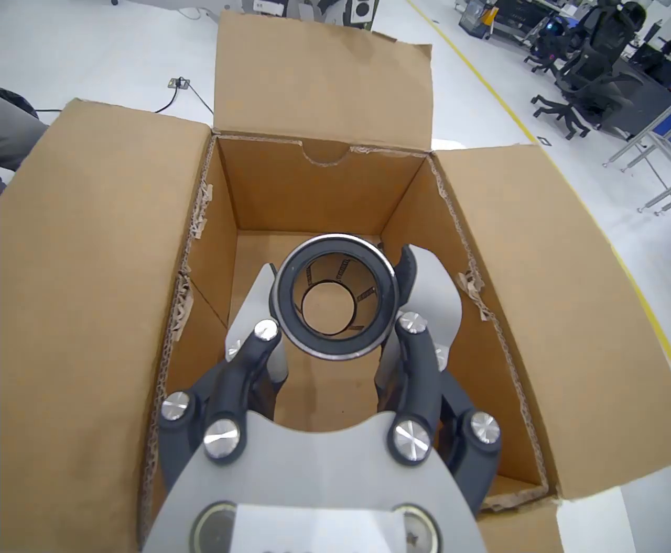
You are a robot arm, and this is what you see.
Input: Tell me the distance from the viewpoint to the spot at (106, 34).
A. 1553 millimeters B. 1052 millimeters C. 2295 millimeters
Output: A.
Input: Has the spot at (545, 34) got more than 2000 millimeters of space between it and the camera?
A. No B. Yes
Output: B.
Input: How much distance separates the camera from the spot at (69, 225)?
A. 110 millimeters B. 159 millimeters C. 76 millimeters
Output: B.
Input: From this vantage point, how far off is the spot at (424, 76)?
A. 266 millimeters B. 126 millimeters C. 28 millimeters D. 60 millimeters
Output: A.
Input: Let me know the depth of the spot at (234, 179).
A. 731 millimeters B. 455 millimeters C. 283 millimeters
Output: C.
